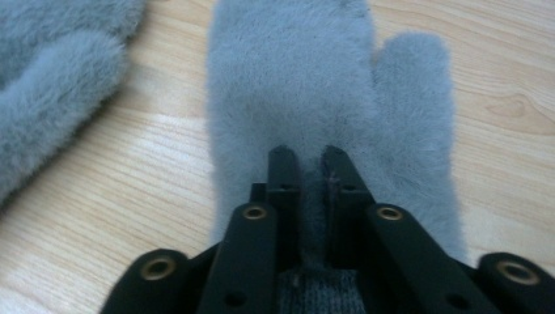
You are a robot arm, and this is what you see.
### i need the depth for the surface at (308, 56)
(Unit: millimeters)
131 millimeters

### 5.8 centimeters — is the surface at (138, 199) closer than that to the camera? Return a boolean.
false

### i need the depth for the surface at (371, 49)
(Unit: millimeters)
139 millimeters

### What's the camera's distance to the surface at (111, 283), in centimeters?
10.2 centimeters

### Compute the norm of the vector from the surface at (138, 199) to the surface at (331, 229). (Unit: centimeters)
8.2 centimeters

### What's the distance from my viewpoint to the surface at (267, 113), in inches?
4.5 inches

